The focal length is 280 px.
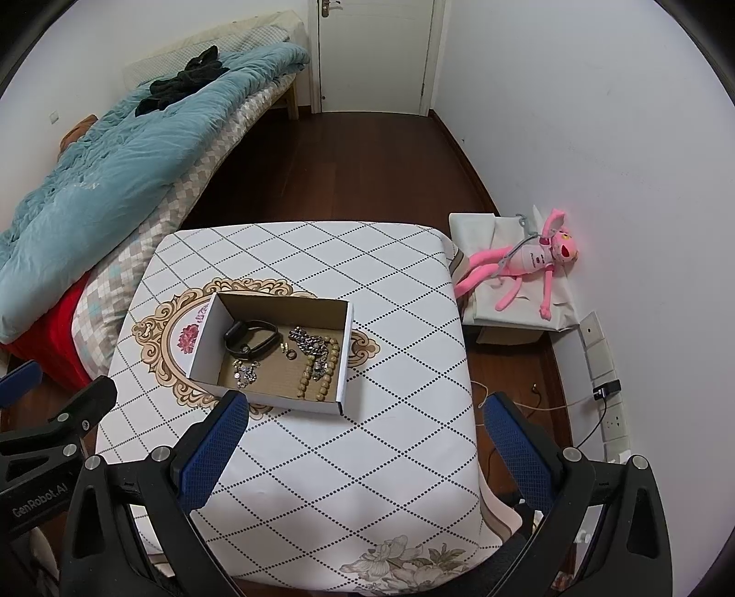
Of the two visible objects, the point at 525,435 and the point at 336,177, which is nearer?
the point at 525,435

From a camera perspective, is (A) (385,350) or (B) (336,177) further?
(B) (336,177)

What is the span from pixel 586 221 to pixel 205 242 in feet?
3.049

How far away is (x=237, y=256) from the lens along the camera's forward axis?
449 mm

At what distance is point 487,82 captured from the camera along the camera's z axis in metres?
0.928

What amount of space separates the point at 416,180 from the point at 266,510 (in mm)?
1461

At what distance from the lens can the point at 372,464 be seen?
11.71 inches

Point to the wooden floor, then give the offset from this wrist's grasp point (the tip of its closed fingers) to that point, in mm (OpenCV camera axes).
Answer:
[349,152], offset (-91, -969, 1334)

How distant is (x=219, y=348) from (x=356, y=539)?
11.62 inches

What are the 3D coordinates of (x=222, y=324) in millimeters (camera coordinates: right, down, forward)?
(-191, 16, 346)

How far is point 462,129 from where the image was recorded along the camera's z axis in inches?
53.07

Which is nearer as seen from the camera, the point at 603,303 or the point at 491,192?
the point at 603,303

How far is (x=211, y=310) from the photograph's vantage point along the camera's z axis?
31.7 cm

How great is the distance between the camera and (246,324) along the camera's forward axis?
1.179 ft

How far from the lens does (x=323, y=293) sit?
1.364ft

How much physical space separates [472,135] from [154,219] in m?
1.498

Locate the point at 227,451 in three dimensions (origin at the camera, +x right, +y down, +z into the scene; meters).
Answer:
(-0.048, 0.048, 0.081)

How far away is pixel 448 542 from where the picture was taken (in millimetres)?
244
